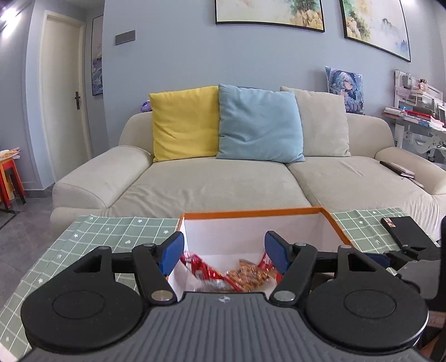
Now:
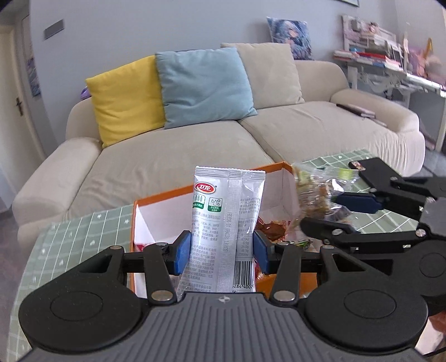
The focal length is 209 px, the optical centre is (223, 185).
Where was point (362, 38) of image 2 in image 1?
[411, 95]
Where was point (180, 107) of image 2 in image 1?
[235, 141]
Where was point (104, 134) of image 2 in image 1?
[158, 149]
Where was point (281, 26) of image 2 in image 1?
[338, 76]
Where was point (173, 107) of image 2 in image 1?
[228, 139]
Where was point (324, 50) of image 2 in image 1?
[375, 106]
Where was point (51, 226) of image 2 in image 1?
[89, 217]
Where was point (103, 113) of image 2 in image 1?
[161, 129]
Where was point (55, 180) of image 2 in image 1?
[102, 178]
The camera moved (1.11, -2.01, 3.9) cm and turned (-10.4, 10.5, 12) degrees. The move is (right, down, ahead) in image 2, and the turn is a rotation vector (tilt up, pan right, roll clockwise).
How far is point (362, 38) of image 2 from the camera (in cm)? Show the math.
Match in image 1: (411, 95)
Lens distortion: too large to triangulate
Depth by eye ≈ 111.6 cm
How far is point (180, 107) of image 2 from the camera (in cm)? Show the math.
Match in image 1: (235, 141)
Lens distortion: too large to triangulate
Depth by eye ≈ 90.8 cm
